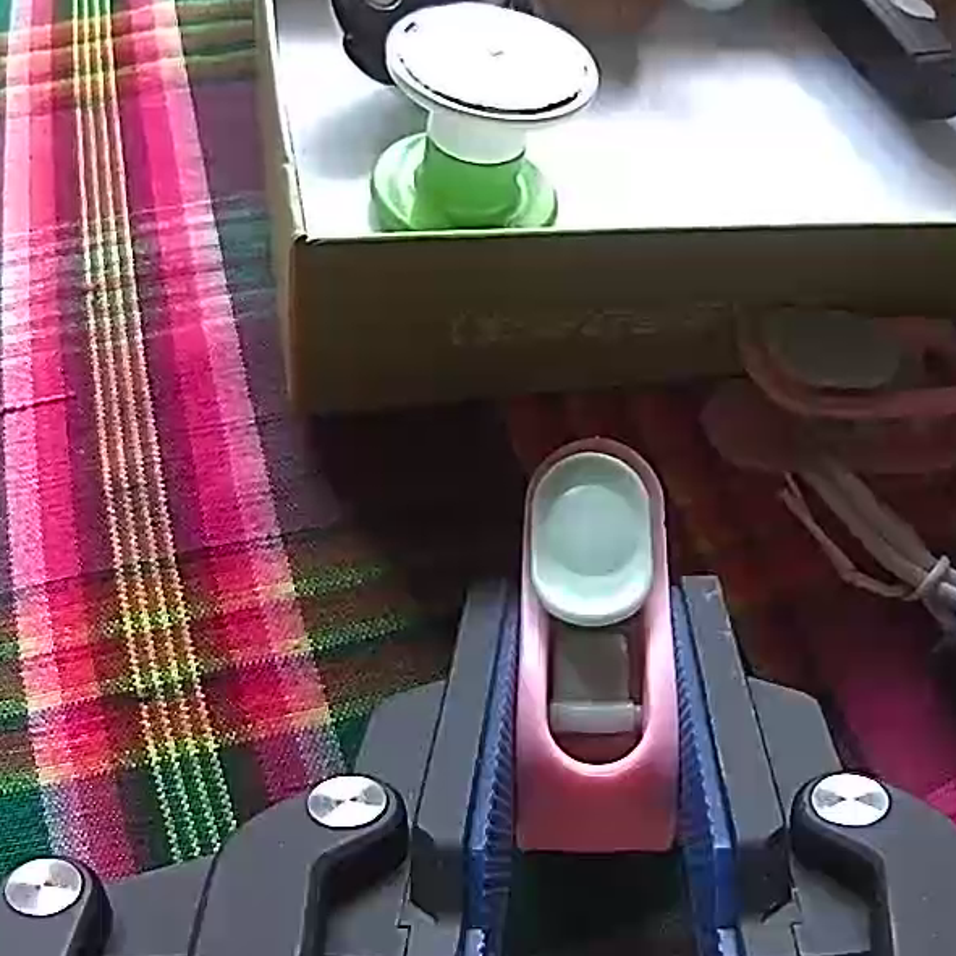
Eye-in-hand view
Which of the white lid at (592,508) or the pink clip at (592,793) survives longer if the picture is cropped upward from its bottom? the white lid
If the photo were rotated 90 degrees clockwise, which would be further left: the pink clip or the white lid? the pink clip
